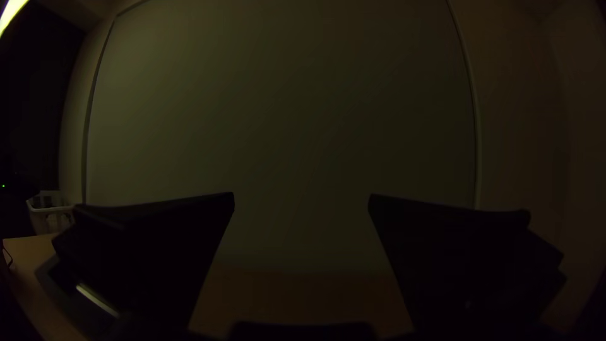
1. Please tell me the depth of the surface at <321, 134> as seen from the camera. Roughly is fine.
25 inches.
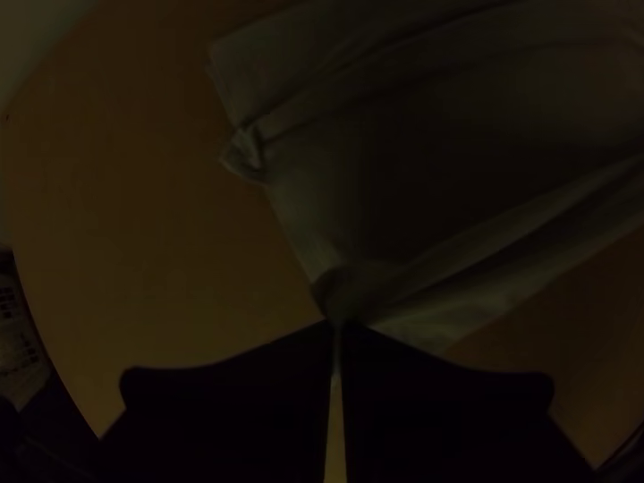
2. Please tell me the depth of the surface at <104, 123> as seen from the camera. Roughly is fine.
8 inches.
